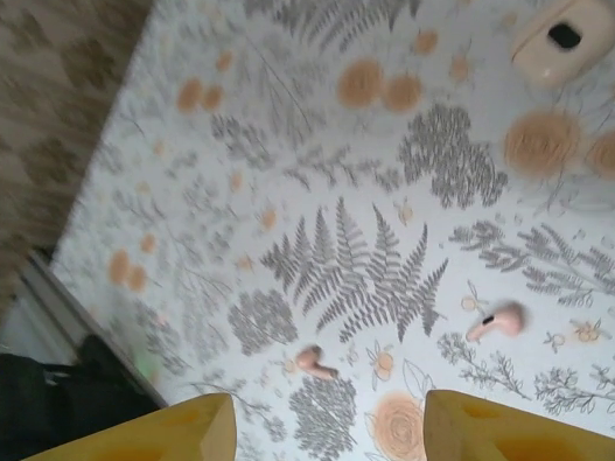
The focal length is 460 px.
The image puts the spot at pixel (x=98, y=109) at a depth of 0.646 m.
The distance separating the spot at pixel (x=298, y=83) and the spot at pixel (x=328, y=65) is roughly 0.032 m.
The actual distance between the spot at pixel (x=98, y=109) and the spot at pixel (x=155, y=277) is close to 0.314 m.
